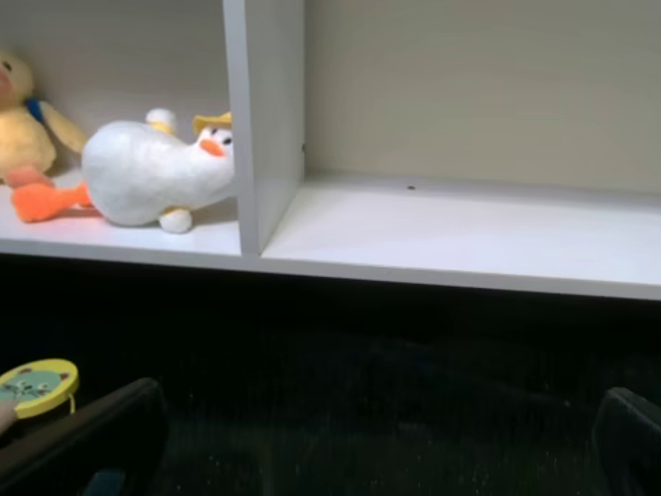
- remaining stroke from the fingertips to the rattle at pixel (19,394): 5 inches.
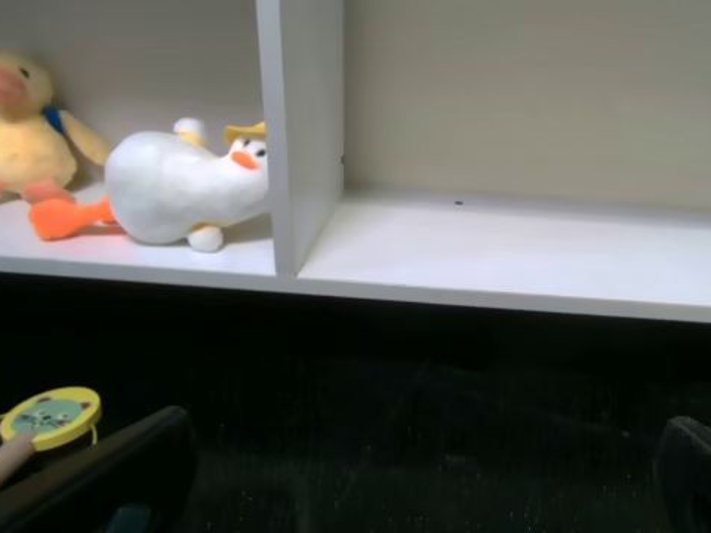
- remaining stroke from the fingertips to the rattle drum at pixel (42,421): 5 inches.
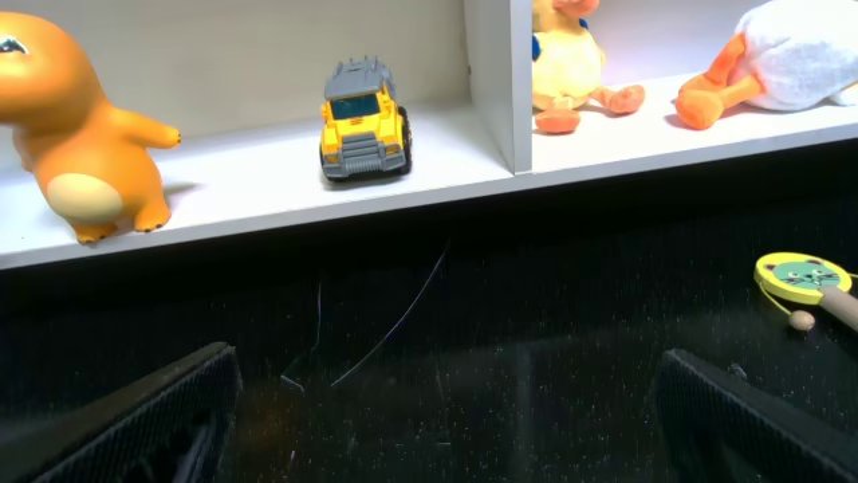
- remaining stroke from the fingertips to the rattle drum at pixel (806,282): 8 inches.
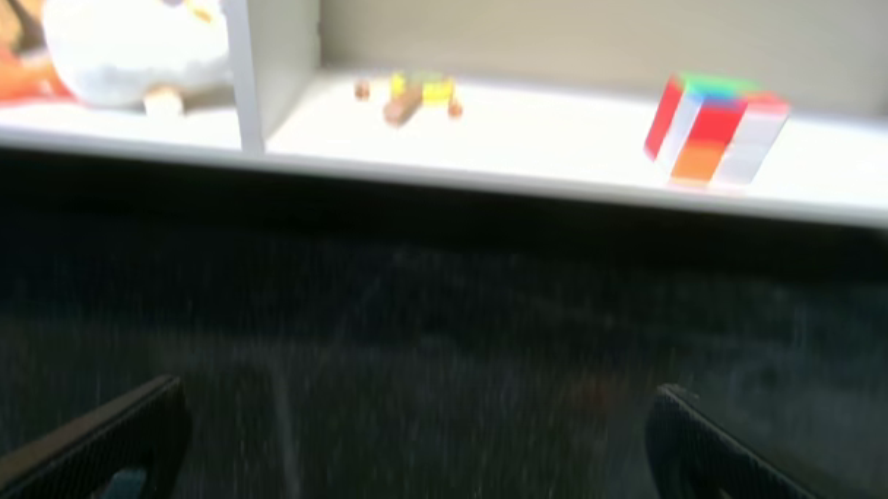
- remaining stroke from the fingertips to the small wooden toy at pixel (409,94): 11 inches.
